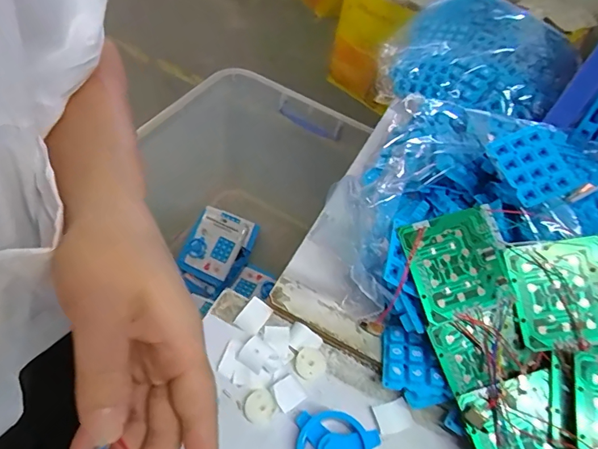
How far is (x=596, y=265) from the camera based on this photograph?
0.301 m

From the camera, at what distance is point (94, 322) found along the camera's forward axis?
0.608 ft

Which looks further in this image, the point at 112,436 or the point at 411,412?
the point at 411,412

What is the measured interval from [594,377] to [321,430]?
180 mm

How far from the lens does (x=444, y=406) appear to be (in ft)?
1.080

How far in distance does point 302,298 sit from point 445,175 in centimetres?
16.9

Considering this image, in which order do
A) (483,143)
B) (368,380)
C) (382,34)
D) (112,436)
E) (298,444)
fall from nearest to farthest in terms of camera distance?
1. (112,436)
2. (298,444)
3. (368,380)
4. (483,143)
5. (382,34)

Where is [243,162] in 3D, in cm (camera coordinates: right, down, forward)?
(-16.5, -18.6, 129.9)

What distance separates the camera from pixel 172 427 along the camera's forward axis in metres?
0.218

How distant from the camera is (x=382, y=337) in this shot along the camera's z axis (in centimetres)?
33.6

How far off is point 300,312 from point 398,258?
90mm

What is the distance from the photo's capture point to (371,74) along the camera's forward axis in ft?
5.266

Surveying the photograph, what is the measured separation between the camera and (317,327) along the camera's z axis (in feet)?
1.117

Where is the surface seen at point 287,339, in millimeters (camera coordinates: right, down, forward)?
(-9, 89, 335)

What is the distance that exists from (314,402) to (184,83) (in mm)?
1490

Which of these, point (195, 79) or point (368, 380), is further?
point (195, 79)

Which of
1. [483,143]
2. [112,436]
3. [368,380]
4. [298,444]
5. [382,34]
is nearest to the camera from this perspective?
[112,436]

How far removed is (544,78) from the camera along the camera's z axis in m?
0.521

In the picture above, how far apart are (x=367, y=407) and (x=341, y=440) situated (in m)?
0.040

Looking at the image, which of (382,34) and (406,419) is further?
(382,34)

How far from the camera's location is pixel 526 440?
0.285 meters

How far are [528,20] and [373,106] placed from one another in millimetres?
1035

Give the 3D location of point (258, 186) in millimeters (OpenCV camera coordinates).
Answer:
(-121, -114, 1303)
